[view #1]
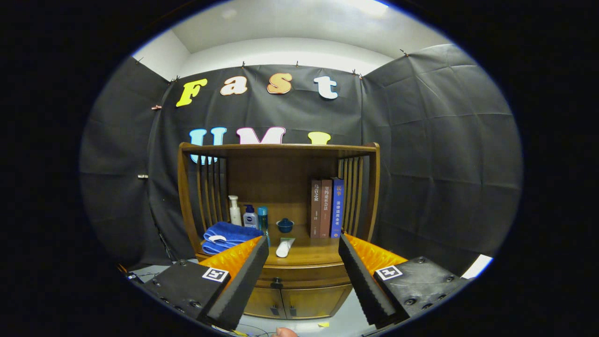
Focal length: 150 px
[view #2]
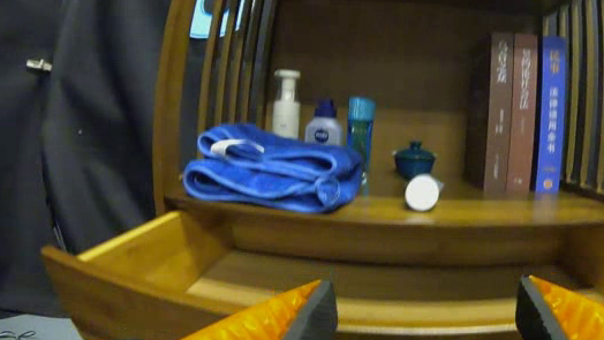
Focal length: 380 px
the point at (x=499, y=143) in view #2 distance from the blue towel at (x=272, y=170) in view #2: 0.329 m
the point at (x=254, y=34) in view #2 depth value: 0.611 m
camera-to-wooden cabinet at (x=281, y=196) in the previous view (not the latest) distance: 0.709 m
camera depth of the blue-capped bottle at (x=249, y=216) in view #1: 0.592 m
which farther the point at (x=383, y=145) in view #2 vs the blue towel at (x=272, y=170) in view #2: the point at (x=383, y=145) in view #2
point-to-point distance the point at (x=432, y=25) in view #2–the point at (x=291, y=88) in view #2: 0.310 m
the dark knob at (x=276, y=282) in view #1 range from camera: 0.342 m
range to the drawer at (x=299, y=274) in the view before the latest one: 0.362 m
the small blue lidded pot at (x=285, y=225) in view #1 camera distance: 0.598 m
